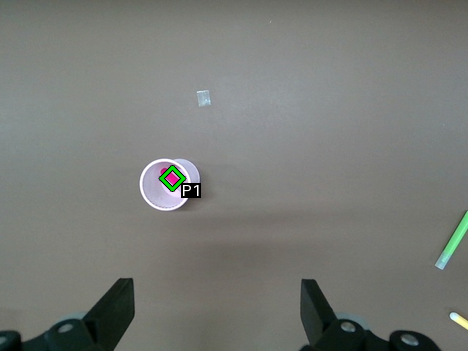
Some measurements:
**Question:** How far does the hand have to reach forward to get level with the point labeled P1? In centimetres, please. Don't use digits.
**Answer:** thirty-six centimetres

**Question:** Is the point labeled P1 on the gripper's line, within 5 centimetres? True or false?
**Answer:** false

